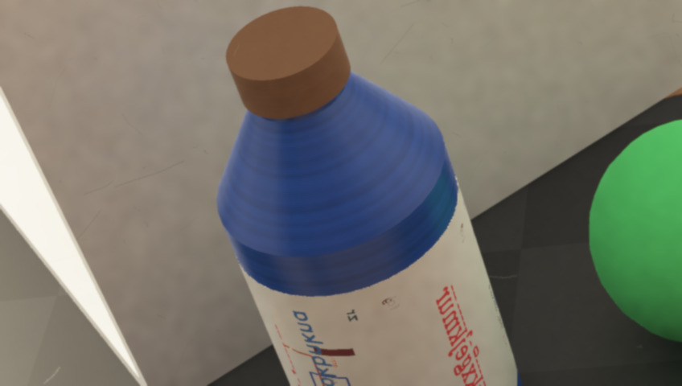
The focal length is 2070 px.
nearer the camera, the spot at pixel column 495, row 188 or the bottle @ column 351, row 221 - the bottle @ column 351, row 221
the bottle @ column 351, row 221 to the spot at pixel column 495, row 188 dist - 161 millimetres
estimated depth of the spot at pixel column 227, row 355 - 666 millimetres
